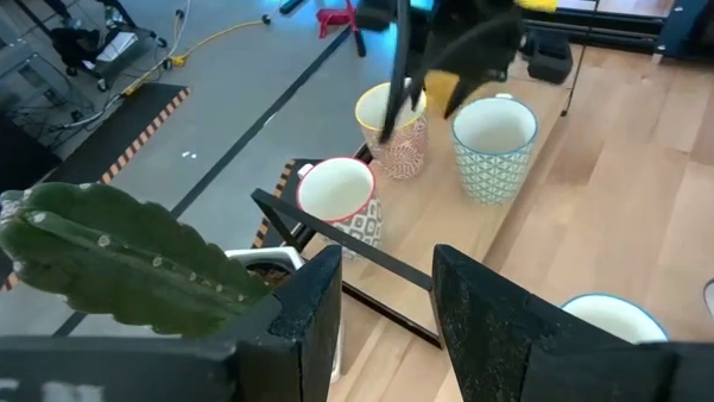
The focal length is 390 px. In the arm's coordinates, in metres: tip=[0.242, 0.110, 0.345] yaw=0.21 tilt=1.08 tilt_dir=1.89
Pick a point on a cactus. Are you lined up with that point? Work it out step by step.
Cactus: pixel (122, 253)
Going straight down, the gripper lands: below the picture
Gap right in the picture: about -0.145 m
Gap up in the picture: about 0.051 m
Picture right, in the arm's axes = (cos(yaw), sin(yaw)) = (cos(0.21), sin(0.21)) = (0.978, 0.208)
Picture up, in the arm's axes = (-sin(yaw), cos(yaw)) = (-0.208, 0.978)
Move = gap right * picture right + gap up * picture up = -0.145 * (0.978, 0.208) + 0.051 * (-0.208, 0.978) = (-0.152, 0.020) m
Goal = tip + move = (0.242, 0.110) + (-0.152, 0.020) = (0.090, 0.130) m
Length of the move = sqrt((-0.152)^2 + 0.020^2) = 0.153 m
Lined up (within 0.02 m)? 0.153 >= 0.02, so no
